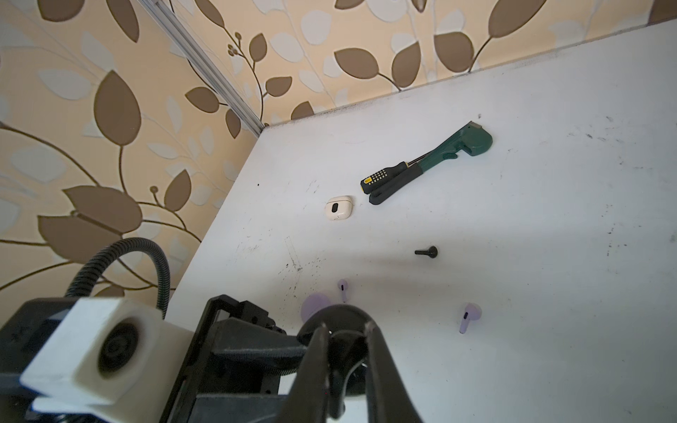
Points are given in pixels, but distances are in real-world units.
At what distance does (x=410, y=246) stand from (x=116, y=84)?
0.712 metres

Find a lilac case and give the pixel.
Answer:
(311, 304)

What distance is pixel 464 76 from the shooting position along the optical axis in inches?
20.50

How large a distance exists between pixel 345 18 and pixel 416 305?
21.93 inches

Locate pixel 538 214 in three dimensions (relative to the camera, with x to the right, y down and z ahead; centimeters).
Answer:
(25.4, 1.2, 31.6)

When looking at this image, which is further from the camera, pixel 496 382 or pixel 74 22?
pixel 74 22

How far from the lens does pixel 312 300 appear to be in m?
0.373

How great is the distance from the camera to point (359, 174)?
1.642 ft

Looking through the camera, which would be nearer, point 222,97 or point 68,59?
point 68,59

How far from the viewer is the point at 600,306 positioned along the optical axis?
0.246 m

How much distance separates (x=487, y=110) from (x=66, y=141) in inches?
32.08

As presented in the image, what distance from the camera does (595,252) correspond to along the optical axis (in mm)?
270

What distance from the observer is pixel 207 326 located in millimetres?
171

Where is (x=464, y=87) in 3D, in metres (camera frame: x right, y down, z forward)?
(0.249, -0.233, 0.504)

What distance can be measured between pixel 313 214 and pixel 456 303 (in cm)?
30.0

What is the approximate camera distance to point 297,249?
0.463 metres

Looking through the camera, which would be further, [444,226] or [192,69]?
[192,69]

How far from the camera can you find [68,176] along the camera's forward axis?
46.6 centimetres
